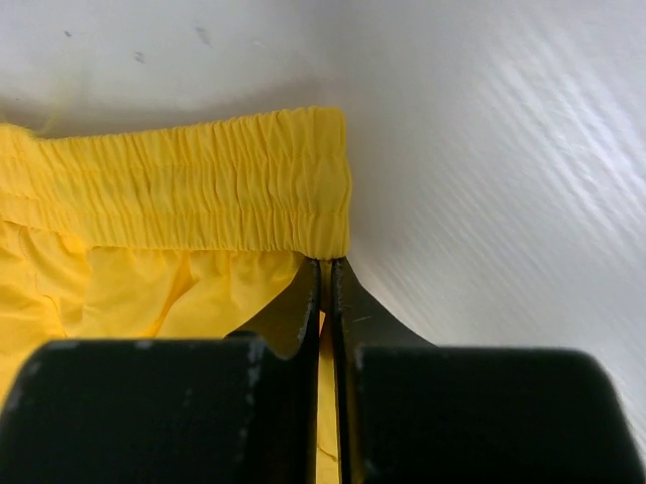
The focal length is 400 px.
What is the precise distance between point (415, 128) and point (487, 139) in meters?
0.029

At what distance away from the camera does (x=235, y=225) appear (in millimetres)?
165

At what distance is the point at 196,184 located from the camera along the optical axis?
0.168 metres

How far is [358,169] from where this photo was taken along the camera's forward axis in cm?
17.0

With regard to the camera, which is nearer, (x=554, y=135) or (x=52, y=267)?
(x=554, y=135)

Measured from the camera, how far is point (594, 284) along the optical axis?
162mm

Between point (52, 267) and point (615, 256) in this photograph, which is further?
point (52, 267)

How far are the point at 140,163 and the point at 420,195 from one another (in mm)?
125

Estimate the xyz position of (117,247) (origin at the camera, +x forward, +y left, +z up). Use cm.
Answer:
(19.5, 9.8, 0.2)

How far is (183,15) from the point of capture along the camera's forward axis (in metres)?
0.165

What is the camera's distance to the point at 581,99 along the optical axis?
141mm

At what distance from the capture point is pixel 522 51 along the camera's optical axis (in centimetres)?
14.0

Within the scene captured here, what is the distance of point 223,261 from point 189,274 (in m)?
0.021

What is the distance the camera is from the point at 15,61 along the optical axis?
189 millimetres

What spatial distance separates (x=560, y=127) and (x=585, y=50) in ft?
0.088

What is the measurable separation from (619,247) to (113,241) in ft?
0.741

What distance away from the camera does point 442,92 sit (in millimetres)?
152

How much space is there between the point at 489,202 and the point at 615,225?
50mm

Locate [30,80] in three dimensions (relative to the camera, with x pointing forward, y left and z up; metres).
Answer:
(0.192, 0.140, 0.085)

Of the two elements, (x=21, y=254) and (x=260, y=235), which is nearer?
(x=260, y=235)

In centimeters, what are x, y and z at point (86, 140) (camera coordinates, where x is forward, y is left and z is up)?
(17.9, 10.4, 5.1)
